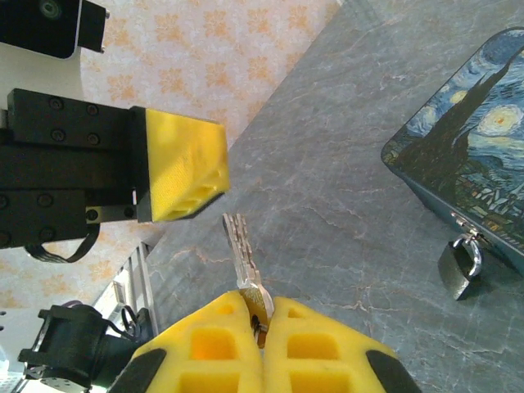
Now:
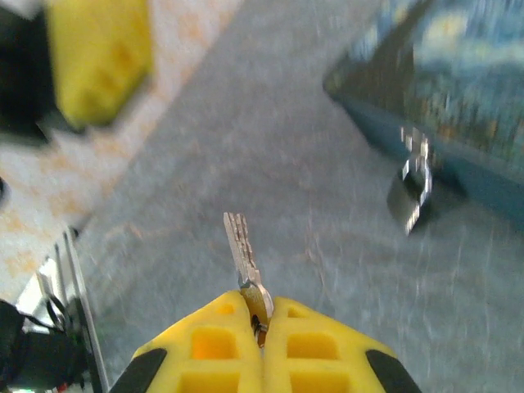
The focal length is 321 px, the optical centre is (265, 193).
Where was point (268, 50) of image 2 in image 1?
[332, 98]
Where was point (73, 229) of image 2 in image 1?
[145, 245]
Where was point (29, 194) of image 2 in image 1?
hidden
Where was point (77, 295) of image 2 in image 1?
[145, 305]
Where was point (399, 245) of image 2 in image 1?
[449, 311]
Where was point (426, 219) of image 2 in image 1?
[476, 289]
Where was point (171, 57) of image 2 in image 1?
[241, 95]
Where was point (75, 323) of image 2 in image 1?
[144, 332]
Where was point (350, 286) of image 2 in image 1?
[397, 343]
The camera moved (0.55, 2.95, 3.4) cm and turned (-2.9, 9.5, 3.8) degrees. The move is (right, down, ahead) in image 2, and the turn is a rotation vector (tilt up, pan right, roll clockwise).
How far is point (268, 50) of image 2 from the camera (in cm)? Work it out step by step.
Same point in image 1: (332, 98)
Lens distortion: small
Without the rotation = (332, 98) rotated by (2.9, -9.5, -3.8) degrees = (272, 80)
Shift in y = 80 − 50 = 30 px
Pixels from centre = 80 − 193 = -113 px
Depth = (focal length × move down − pixels from centre × move ahead) ÷ shift = (321 × 2.95 − (-113) × 3.4) ÷ 30 = (946.95 − (-384.2)) ÷ 30 = 1331.15 ÷ 30 = 44.4 cm
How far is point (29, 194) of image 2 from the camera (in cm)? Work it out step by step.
Same point in image 1: hidden, so can't triangulate
Depth ≈ 58.1 cm
